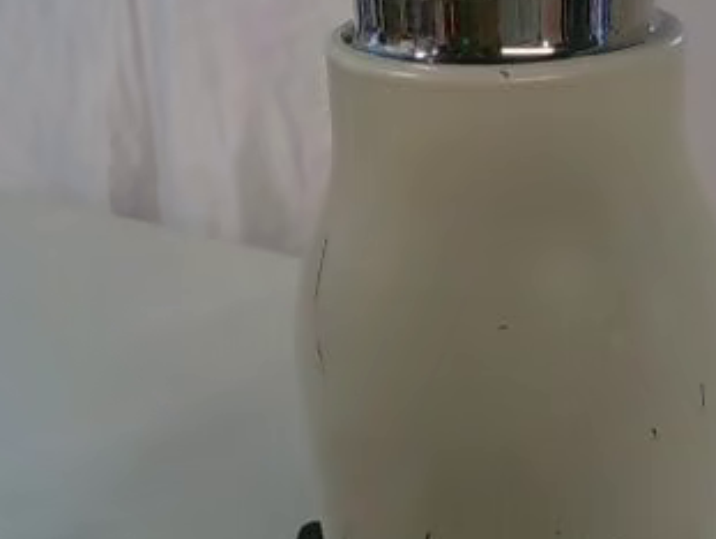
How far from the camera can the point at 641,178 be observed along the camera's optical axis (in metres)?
0.112

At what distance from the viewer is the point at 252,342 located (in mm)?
549

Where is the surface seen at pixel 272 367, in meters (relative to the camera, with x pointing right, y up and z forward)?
(-0.046, -0.055, 0.519)

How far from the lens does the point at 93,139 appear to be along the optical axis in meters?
0.780

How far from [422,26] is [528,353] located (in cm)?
4.4

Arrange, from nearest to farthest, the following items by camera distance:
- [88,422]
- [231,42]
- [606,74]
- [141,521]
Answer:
[606,74]
[141,521]
[88,422]
[231,42]

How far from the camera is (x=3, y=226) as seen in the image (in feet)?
2.422

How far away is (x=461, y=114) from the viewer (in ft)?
0.355

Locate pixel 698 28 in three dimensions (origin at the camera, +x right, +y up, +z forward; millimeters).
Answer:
(189, 134, 481)

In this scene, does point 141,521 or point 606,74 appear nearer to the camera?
point 606,74

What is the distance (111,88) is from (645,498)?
684 millimetres

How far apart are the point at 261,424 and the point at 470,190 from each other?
37.3 cm

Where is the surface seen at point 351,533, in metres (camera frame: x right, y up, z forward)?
(-0.001, -0.041, 0.144)

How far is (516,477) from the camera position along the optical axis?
125mm

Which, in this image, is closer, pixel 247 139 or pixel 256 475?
pixel 256 475

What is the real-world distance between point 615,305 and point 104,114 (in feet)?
2.290

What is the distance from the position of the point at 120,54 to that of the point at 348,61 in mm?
649

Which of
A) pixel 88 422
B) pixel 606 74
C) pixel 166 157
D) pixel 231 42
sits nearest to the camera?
pixel 606 74

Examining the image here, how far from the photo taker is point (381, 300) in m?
0.123

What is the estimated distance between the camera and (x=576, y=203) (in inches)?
4.35

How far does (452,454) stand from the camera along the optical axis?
12.6 centimetres

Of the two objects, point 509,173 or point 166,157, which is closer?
point 509,173

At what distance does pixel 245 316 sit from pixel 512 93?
0.483 m
